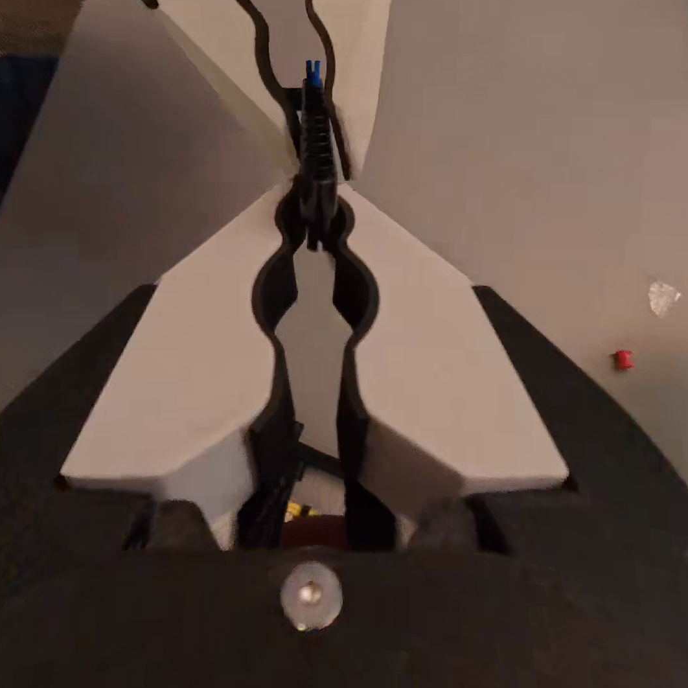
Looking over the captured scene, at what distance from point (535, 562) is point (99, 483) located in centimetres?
5.0

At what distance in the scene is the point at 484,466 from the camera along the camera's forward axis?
0.232ft

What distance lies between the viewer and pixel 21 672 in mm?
50

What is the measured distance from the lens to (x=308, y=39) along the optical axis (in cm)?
30.1

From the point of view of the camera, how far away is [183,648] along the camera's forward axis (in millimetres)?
52

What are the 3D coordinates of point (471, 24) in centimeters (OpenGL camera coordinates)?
(8.5, 21.3, -31.4)

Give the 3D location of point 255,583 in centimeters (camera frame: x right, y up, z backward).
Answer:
(-0.9, -2.2, -5.6)

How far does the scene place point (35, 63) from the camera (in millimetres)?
315

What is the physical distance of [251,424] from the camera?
73 millimetres

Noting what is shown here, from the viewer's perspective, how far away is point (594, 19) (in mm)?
323

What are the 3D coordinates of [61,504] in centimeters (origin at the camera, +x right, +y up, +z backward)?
(-3.3, -1.8, -6.4)

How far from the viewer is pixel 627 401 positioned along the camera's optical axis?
0.286 m

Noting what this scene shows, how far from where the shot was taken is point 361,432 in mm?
76
